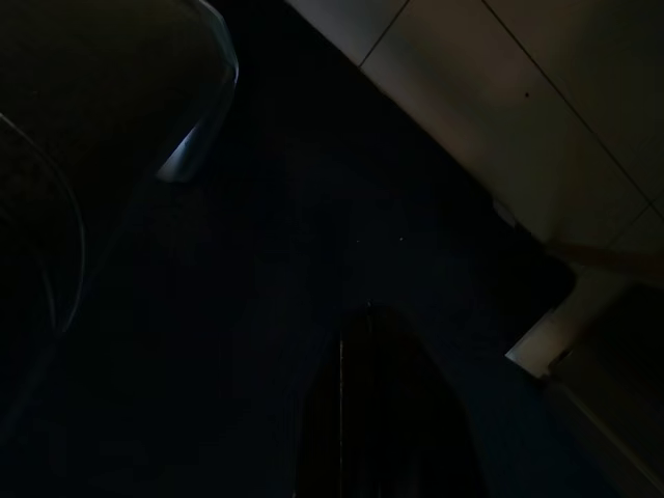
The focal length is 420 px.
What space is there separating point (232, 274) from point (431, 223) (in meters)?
0.334

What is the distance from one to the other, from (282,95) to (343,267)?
0.281 meters

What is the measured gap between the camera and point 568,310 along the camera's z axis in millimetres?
827

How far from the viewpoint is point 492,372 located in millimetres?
830

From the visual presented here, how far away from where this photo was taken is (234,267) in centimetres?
65.0

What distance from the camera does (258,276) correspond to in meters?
0.663

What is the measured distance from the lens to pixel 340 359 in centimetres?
7.3

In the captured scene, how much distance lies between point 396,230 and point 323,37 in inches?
12.24

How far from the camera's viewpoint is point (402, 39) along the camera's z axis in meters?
0.605

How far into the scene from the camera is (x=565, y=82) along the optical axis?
0.685 metres

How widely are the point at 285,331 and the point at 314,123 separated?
34.0 centimetres

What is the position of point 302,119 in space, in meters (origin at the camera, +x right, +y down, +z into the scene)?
(-0.043, -0.178, 0.605)

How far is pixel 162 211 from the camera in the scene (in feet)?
1.972

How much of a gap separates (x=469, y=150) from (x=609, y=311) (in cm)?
48.6

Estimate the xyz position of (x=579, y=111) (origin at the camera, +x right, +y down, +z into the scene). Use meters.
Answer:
(0.422, -0.224, 0.707)

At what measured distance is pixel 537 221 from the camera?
750mm

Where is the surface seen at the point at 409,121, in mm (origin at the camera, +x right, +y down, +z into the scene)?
(119, -186, 640)

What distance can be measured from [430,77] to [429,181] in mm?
157
